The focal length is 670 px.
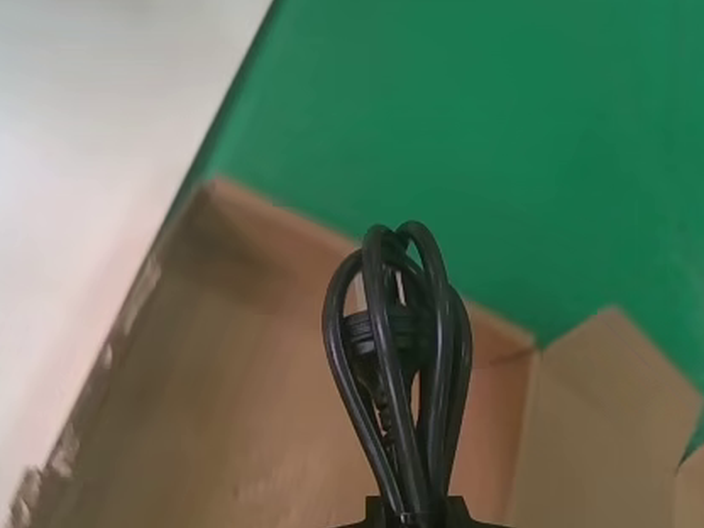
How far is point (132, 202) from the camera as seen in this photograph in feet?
1.046

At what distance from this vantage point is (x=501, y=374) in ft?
1.118

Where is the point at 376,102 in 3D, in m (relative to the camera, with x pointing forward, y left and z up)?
(0.410, -0.015, 0.099)

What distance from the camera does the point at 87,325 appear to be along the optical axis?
0.953 ft

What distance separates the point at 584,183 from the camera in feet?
1.553

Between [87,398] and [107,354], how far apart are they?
0.017 m

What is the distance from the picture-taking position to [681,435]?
1.332ft

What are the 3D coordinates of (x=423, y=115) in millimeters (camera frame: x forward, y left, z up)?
(425, -46, 94)

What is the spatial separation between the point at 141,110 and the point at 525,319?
247 mm

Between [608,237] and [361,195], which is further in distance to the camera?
[608,237]

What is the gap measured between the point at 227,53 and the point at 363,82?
0.084m

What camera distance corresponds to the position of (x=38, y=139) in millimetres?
309

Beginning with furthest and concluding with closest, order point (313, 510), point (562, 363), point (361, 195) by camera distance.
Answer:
point (361, 195) > point (562, 363) > point (313, 510)

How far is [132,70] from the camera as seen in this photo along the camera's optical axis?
343mm

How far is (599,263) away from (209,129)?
0.902ft

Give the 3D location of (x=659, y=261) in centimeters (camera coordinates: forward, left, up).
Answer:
(48.4, -22.9, 0.2)

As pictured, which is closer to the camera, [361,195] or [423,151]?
[361,195]

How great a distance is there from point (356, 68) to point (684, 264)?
292 mm

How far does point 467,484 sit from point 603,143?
0.992 ft

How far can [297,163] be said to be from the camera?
1.209ft

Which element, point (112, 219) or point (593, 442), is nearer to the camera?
point (112, 219)

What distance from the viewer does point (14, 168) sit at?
11.82 inches

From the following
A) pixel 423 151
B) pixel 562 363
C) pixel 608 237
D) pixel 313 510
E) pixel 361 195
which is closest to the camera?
pixel 313 510
